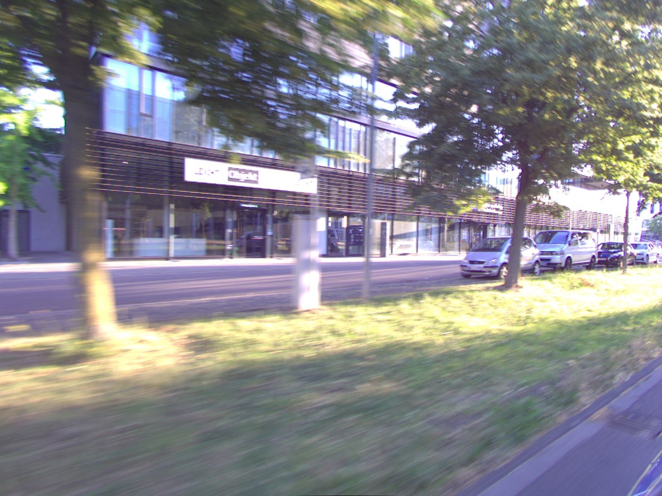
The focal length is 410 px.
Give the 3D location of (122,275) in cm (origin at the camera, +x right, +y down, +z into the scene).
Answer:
(-651, 84, 1317)

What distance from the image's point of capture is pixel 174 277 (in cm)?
1291

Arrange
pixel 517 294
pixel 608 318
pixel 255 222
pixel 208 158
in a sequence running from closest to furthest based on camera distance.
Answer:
1. pixel 608 318
2. pixel 517 294
3. pixel 208 158
4. pixel 255 222

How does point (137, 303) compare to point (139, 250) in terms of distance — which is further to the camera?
point (139, 250)

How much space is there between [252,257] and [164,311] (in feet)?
42.5

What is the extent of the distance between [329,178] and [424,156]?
635 inches

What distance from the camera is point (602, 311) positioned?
25.3 feet

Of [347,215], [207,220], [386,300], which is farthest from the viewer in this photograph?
[207,220]

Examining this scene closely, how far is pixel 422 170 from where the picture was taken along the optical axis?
9.23 metres

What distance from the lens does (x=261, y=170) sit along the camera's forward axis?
20.1 metres

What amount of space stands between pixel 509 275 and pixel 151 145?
15163 mm

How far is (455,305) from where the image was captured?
8486 millimetres

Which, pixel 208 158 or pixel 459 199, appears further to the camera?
pixel 208 158

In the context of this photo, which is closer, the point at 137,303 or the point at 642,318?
the point at 642,318

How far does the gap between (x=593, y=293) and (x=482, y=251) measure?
4970 millimetres

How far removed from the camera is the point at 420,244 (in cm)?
2946

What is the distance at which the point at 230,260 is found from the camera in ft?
62.1

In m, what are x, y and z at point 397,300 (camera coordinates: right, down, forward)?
(1.45, 1.10, 8.89)

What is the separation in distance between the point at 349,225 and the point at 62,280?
51.5ft

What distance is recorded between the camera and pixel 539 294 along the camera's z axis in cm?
1009

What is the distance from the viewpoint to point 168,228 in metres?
18.6

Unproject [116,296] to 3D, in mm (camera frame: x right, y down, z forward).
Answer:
(-4860, 1061, 9535)

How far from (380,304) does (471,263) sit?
776 cm
